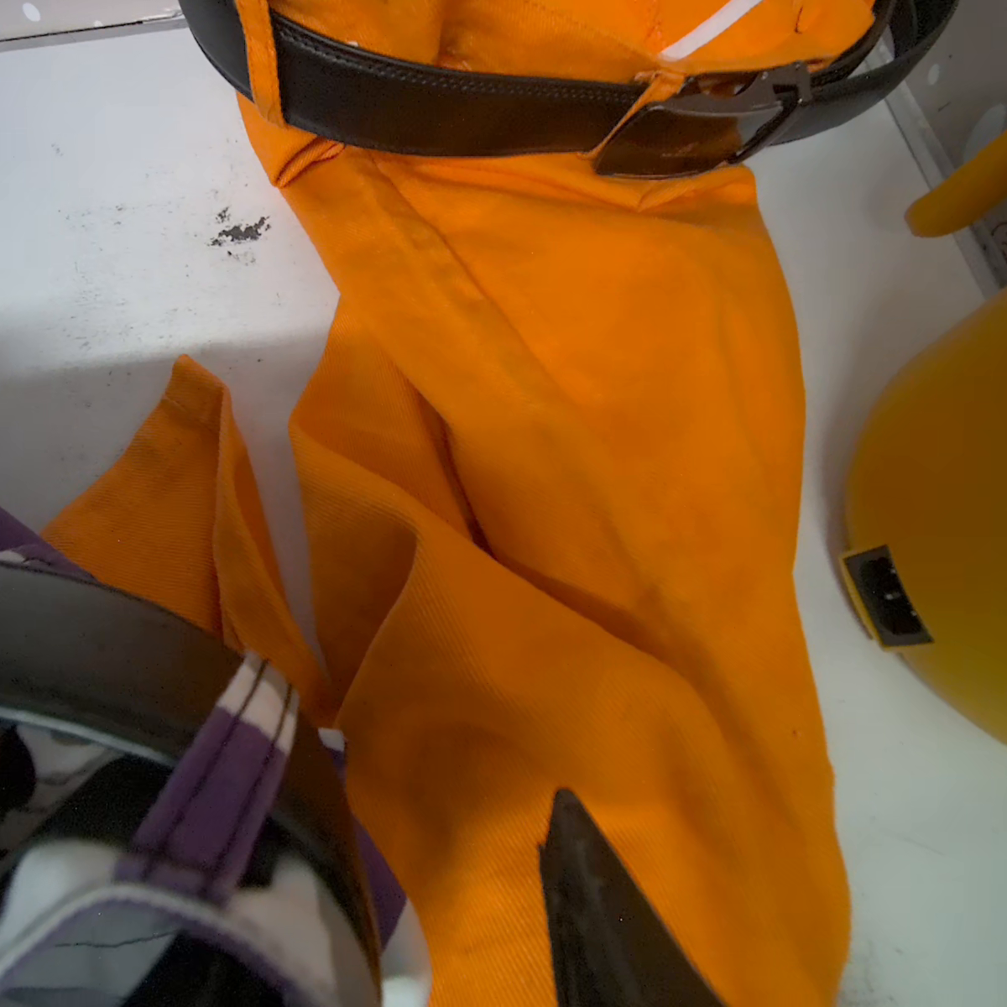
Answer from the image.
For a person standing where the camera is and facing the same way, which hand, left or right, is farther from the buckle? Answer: Left.
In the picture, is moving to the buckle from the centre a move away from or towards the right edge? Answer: Towards.
